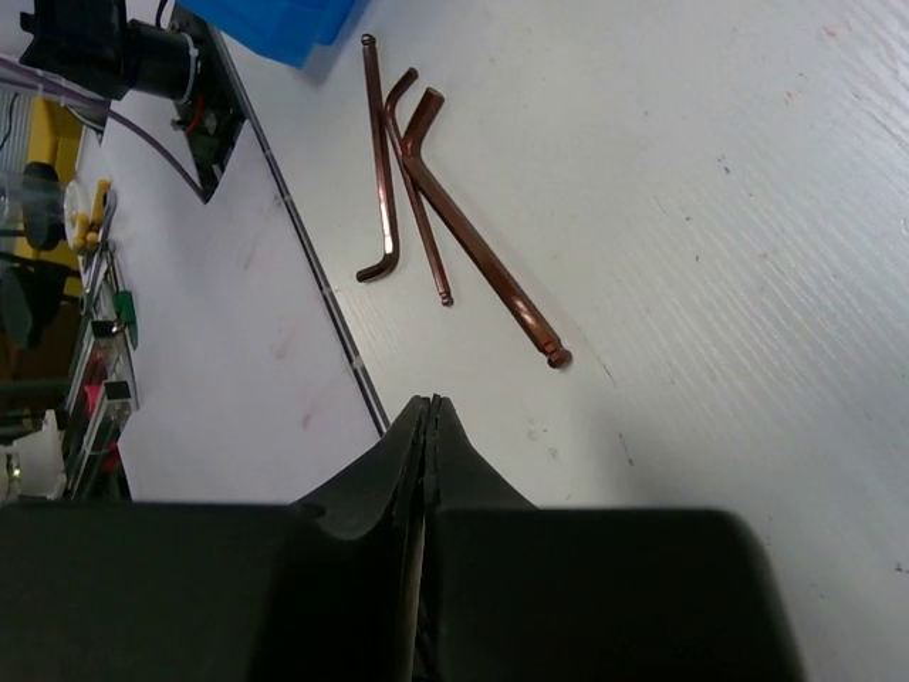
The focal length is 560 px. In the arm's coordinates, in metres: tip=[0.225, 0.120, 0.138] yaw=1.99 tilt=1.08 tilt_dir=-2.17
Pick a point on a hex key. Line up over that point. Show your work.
Hex key: pixel (519, 304)
Where the gripper would land: (647, 381)
Offset right in the image ≈ -0.067 m
Offset up in the image ≈ 0.036 m
Image right, in the arm's axes = (cos(yaw), sin(yaw)) = (cos(1.99), sin(1.99)) = (-0.407, 0.913)
Image up, in the arm's axes = (-sin(yaw), cos(yaw)) = (-0.913, -0.407)
Move = offset right × image right + offset up × image up = -0.067 × (-0.407, 0.913) + 0.036 × (-0.913, -0.407) = (-0.006, -0.076) m
Target = tip + move = (0.225, 0.120) + (-0.006, -0.076) = (0.219, 0.044) m
Distance to move = √((-0.006)² + (-0.076)²) = 0.076 m
Lined up already (within 0.02 m)? 0.076 ≥ 0.02, so no
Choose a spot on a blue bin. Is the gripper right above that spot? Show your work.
Blue bin: pixel (279, 29)
Where the gripper would land: (647, 381)
Offset right in the image ≈ -0.228 m
Offset up in the image ≈ 0.215 m
Image right, in the arm's axes = (cos(yaw), sin(yaw)) = (cos(1.99), sin(1.99)) = (-0.407, 0.913)
Image up, in the arm's axes = (-sin(yaw), cos(yaw)) = (-0.913, -0.407)
Move = offset right × image right + offset up × image up = -0.228 × (-0.407, 0.913) + 0.215 × (-0.913, -0.407) = (-0.103, -0.296) m
Target = tip + move = (0.225, 0.120) + (-0.103, -0.296) = (0.122, -0.176) m
Distance to move = √((-0.103)² + (-0.296)²) = 0.313 m
Lined up (within 0.02 m)? 0.313 ≥ 0.02, so no
